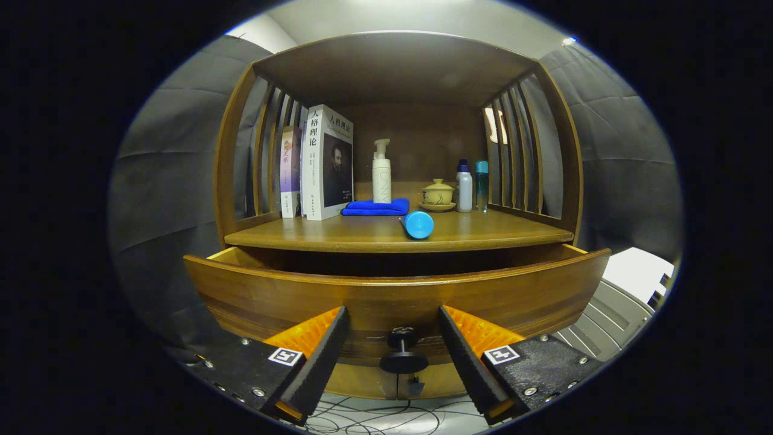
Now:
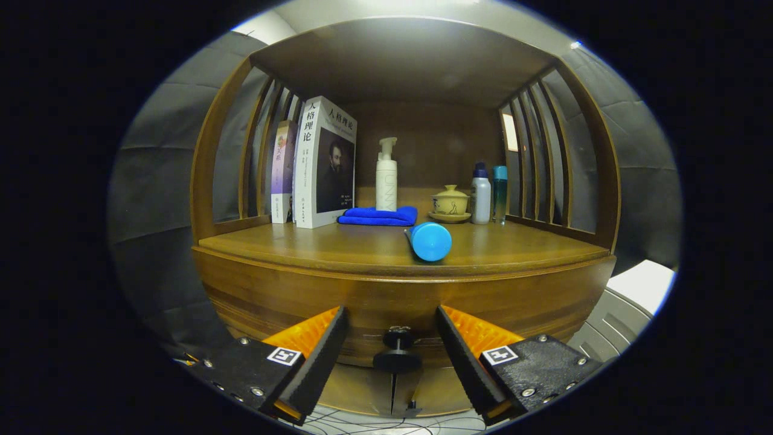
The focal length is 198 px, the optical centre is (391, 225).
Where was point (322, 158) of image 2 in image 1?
[326, 160]
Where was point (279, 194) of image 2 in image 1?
[288, 192]
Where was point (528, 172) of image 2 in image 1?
[506, 166]
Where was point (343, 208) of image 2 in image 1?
[345, 202]
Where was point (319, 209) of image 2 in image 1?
[326, 204]
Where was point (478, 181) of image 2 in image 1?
[461, 175]
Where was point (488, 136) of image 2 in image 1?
[472, 133]
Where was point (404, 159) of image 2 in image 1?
[397, 157]
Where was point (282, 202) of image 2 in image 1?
[291, 199]
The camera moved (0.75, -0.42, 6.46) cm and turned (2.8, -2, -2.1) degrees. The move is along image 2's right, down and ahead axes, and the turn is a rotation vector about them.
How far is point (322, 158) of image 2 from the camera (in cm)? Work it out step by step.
Same point in image 1: (326, 160)
Lens distortion: too large to triangulate
Depth ~ 30.9 cm
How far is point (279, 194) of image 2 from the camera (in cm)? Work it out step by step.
Same point in image 1: (288, 192)
Lens distortion: too large to triangulate
Depth ~ 32.9 cm
